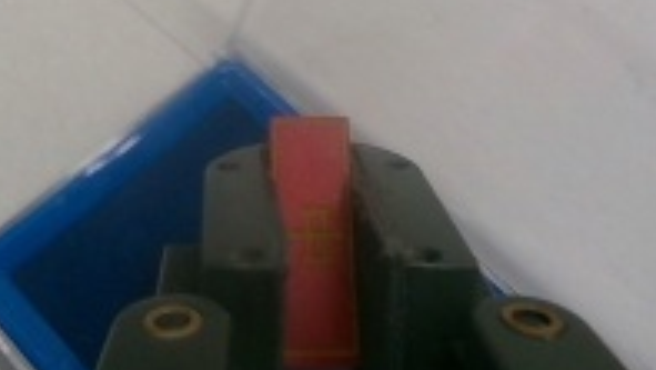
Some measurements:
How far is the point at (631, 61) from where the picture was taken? Its depth is about 215 millimetres.
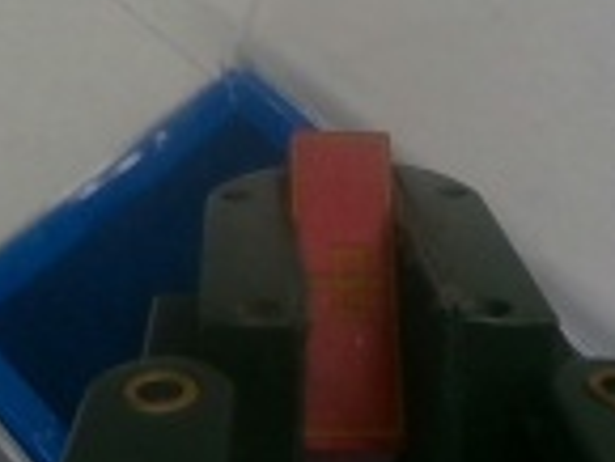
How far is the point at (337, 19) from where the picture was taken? Its depth is about 218 millimetres.
